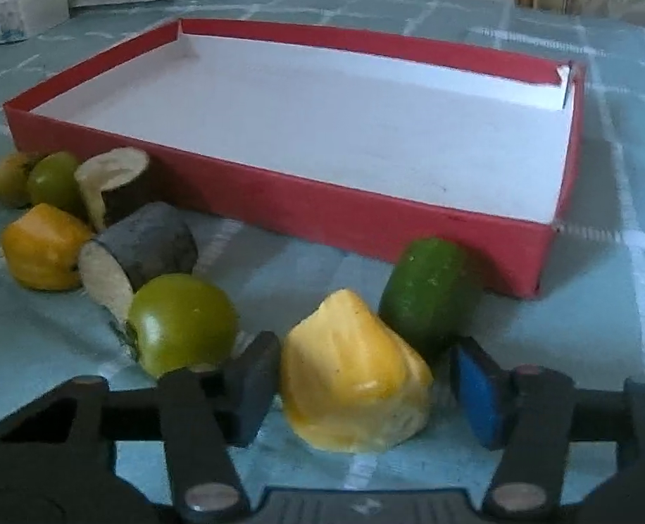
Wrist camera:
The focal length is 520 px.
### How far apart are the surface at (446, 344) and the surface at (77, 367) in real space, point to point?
5.0 inches

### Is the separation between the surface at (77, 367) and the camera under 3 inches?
nope

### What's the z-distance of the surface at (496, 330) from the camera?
7.2 inches

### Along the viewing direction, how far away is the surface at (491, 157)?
10.6 inches

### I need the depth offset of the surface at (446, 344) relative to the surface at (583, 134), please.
-5.5 inches

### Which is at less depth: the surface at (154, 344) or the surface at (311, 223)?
the surface at (154, 344)

